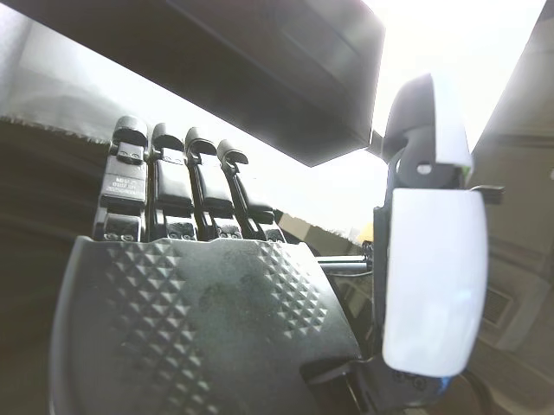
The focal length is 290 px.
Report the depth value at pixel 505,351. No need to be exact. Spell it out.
one hundred sixty-nine centimetres
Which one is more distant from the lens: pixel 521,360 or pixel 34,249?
pixel 521,360
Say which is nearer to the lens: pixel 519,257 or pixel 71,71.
pixel 71,71
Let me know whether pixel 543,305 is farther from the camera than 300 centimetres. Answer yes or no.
no
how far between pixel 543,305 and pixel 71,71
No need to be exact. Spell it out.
two hundred twenty-four centimetres
